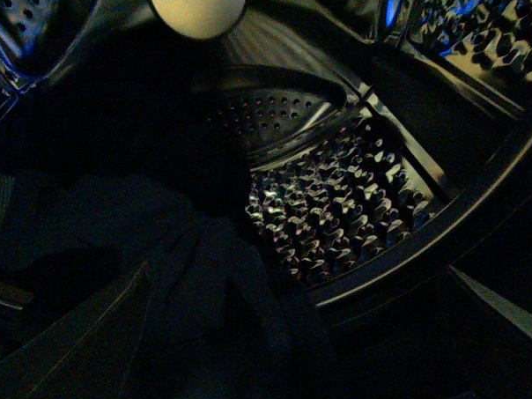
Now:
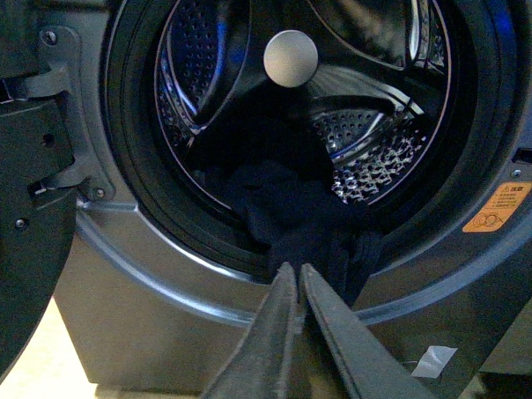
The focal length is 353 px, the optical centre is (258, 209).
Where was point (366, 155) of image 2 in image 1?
[299, 158]
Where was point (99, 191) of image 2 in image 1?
out of view
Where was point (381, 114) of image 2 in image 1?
[327, 105]
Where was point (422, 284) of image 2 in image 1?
out of view
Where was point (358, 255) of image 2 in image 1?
out of view
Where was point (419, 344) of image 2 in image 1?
out of view
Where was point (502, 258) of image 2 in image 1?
out of view
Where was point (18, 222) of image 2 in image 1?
out of view
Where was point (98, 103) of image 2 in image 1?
out of view
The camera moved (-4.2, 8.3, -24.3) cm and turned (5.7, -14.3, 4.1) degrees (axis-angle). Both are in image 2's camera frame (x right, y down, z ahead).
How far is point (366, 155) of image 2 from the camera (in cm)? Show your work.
Match in image 1: (299, 158)
Lens distortion: small
With the camera's turn undone = (299, 158) rotated by (-5.7, 14.3, -4.1) degrees = (389, 185)
Shift in y = 185 - 155 = 30 px
Pixels from centre = 185 - 209 = -24 px
Depth = (focal length * move down - pixels from centre * move ahead) / shift = (353 * 8.3 - (-24) * (-24.3)) / 30 = (2929.9 - 583.2) / 30 = 2346.7 / 30 = 78.2 cm
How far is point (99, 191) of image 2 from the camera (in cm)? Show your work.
Match in image 1: out of view, so can't triangulate
Depth by eye ~ 37.2 cm
